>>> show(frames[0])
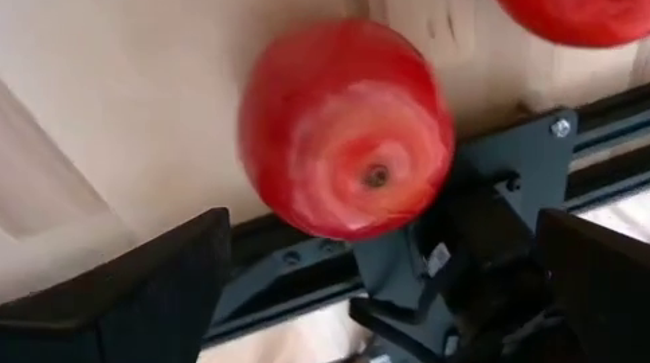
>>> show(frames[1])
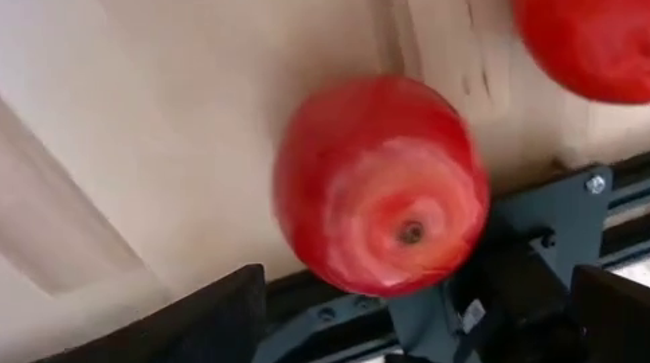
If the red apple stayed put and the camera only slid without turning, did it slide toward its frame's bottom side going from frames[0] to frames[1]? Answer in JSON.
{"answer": "no"}
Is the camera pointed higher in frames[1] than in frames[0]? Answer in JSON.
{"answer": "yes"}
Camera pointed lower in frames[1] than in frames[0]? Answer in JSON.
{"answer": "no"}
